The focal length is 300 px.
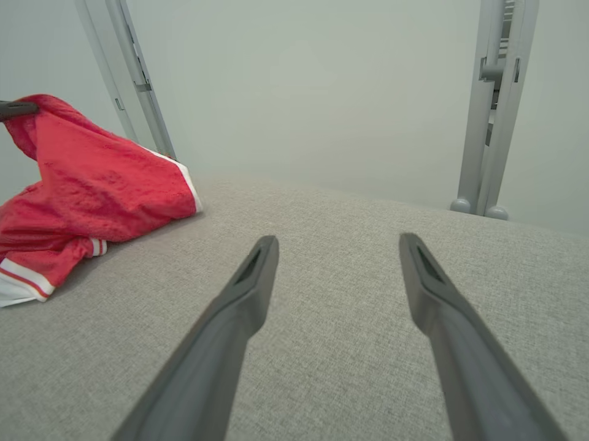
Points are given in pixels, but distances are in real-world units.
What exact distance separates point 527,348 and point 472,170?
48.5 cm

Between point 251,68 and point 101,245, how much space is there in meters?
0.605

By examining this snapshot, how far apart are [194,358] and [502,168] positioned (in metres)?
0.619

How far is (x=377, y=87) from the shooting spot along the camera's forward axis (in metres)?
0.599

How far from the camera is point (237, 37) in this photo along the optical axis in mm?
746

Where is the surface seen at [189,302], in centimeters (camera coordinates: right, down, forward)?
(-8.1, 6.4, 24.5)

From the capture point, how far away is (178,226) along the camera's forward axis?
1.196 ft

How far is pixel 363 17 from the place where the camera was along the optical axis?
1.821 feet

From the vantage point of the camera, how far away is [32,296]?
28.3cm

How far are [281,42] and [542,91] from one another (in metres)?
0.526

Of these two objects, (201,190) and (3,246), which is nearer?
(3,246)

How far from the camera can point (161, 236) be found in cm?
34.6

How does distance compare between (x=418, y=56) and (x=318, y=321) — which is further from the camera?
(x=418, y=56)

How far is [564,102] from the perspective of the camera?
418 mm

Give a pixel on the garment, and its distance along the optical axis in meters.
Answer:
[88, 178], 0.319 meters

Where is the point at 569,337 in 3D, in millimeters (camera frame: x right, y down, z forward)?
(165, 71, 162)

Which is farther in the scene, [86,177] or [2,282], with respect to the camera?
[86,177]

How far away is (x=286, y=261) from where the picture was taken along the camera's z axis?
0.269 m
